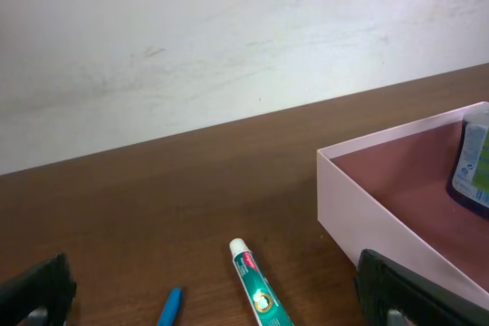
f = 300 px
**Sweeping across the picture rightward, which of the blue mouthwash bottle at pixel <475, 184> or the toothpaste at pixel <263, 299> gets touched last?
(1) the toothpaste
(2) the blue mouthwash bottle**
(2)

**When swapping the toothpaste at pixel <263, 299> and the blue mouthwash bottle at pixel <475, 184>, which object travels toward the left of the frame: the toothpaste at pixel <263, 299> or the blue mouthwash bottle at pixel <475, 184>?
(1) the toothpaste
(2) the blue mouthwash bottle**
(2)

